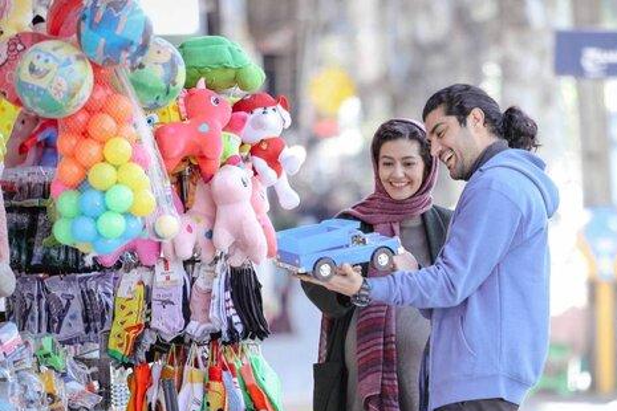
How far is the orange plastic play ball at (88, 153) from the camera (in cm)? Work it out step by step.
Endpoints: (87, 138), (87, 169)
Actual size ≈ 10.2 cm
Size in pixels = 169 - 138 = 31 px
Focal length ≈ 3100 px
Depth = focal length * actual size / size in pixels = 3100 * 10.2 / 31 = 1020.0 cm
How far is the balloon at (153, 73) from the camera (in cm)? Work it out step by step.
Endpoints: (179, 50), (142, 107)
Actual size ≈ 23.1 cm
Size in pixels = sqrt((179 - 142)^2 + (107 - 50)^2) = 68 px
Depth = focal length * actual size / size in pixels = 3100 * 23.1 / 68 = 1053.1 cm
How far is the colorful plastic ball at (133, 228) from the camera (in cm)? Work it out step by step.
Endpoints: (134, 215), (130, 240)
Actual size ≈ 8.3 cm
Size in pixels = sqrt((134 - 130)^2 + (240 - 215)^2) = 25 px
Depth = focal length * actual size / size in pixels = 3100 * 8.3 / 25 = 1029.2 cm
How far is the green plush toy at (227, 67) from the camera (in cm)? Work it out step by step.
Endpoints: (184, 66), (263, 69)
Actual size ≈ 29.1 cm
Size in pixels = sqrt((263 - 184)^2 + (69 - 66)^2) = 79 px
Depth = focal length * actual size / size in pixels = 3100 * 29.1 / 79 = 1141.9 cm
